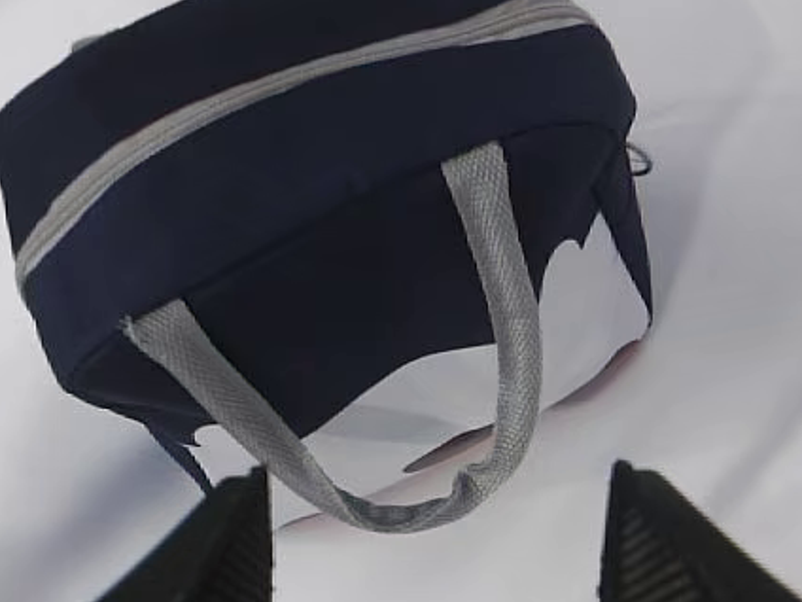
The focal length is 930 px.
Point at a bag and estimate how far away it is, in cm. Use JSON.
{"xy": [299, 190], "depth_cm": 28.2}
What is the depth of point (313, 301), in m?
0.302
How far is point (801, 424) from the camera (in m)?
0.440
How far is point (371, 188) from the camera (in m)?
0.279
